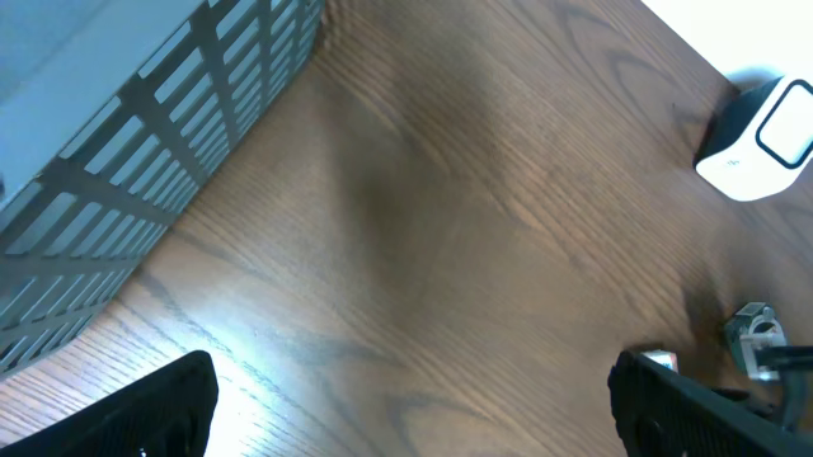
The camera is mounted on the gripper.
<question>Along the approach axis only, how far from the fingertips to the grey slatted basket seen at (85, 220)? Reply in plain English.</question>
<answer>The grey slatted basket: 10 cm.</answer>
<question>Must the end effector translate rightward to align with the grey slatted basket?</question>
<answer>no</answer>
